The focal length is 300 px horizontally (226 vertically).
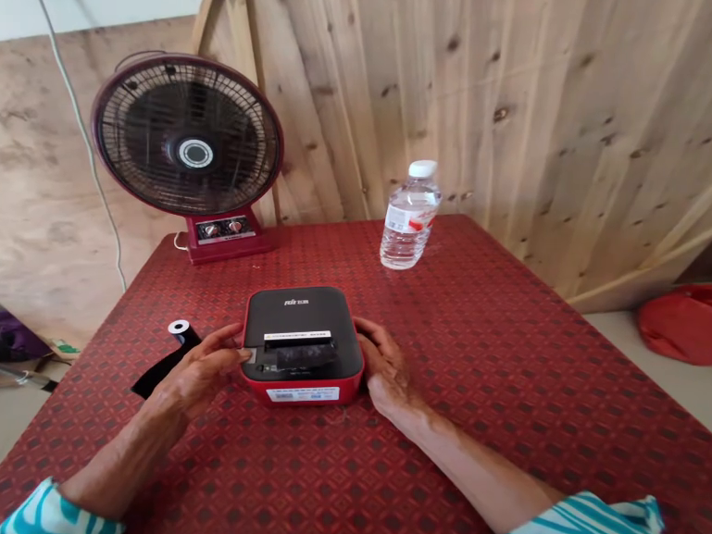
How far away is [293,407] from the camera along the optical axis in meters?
0.32

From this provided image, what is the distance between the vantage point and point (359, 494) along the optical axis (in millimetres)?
263

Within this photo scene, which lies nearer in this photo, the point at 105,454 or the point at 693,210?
the point at 105,454

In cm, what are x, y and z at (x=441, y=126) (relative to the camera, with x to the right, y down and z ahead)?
(17.6, -41.8, 78.9)

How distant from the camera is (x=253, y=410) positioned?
1.025 feet

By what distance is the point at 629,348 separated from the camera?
5.053ft

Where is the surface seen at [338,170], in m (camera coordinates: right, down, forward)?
(-0.054, -0.314, 0.776)

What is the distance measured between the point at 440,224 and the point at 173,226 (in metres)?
0.68

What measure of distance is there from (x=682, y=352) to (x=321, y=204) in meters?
1.55

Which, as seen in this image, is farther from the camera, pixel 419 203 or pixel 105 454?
pixel 419 203

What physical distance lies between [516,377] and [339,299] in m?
0.24

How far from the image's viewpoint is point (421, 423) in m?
0.29

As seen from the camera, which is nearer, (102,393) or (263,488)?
(263,488)

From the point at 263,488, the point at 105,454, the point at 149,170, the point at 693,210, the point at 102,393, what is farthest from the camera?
the point at 693,210

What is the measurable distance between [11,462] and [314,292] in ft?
1.40

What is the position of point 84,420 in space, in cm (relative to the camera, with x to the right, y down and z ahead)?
(-32.1, 24.5, 26.7)

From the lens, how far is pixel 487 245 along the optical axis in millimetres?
664

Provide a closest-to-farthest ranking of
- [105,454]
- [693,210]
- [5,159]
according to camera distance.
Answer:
[105,454]
[5,159]
[693,210]

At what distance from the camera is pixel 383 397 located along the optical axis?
0.996 ft

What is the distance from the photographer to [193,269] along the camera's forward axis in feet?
1.77

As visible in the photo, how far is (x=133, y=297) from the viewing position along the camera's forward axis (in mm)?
461

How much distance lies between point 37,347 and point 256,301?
1361mm

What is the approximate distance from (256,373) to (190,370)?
6.2 centimetres
